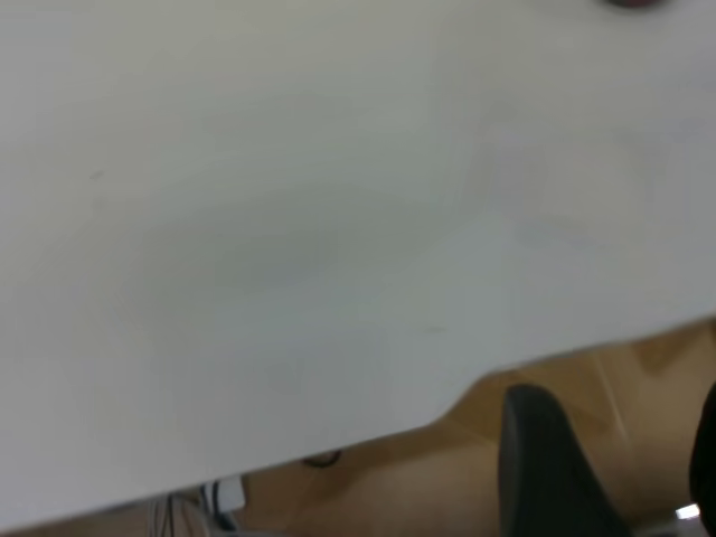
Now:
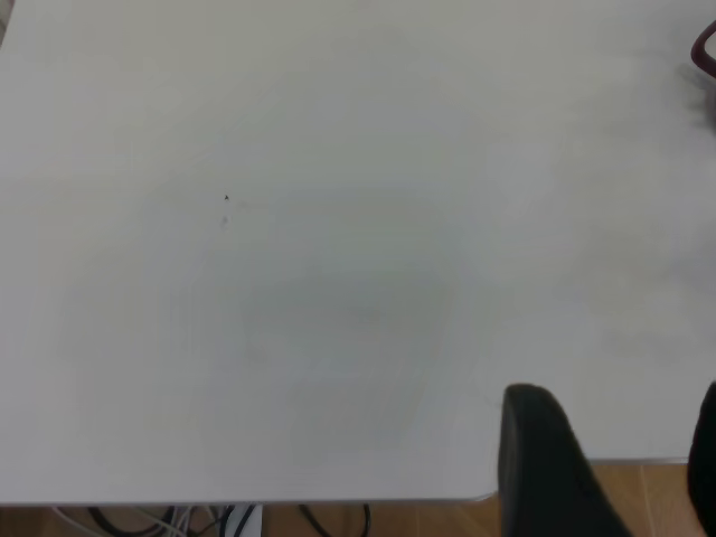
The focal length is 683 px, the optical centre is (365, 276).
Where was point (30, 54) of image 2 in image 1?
out of view
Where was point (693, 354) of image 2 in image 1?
[609, 238]
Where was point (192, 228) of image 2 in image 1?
[74, 216]
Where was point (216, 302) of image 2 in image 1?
[120, 291]
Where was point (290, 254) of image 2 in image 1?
[187, 222]
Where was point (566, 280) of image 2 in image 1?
[476, 189]
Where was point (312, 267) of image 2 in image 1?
[214, 232]
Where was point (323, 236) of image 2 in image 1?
[219, 195]
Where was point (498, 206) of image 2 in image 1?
[394, 125]
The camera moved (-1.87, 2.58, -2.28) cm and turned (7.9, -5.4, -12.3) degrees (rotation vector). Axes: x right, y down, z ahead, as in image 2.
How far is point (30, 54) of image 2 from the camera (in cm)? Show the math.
Match in image 1: out of view, so can't triangulate
Depth by eye: about 61.6 cm
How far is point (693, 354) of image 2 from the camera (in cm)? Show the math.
Match in image 1: (609, 238)
Lens distortion: small
With the camera's turn undone = (609, 238) rotated by (-7.9, 5.4, 12.3) degrees = (678, 395)
Shift in y = 395 - 354 = 41 px
Pixels from centre = 395 - 276 = 119 px
Depth = (focal length * move down - pixels from centre * move ahead) / shift = (683 * 2.58 - 119 * (-2.28)) / 41 = (1762.14 - (-271.32)) / 41 = 2033.46 / 41 = 49.6 cm
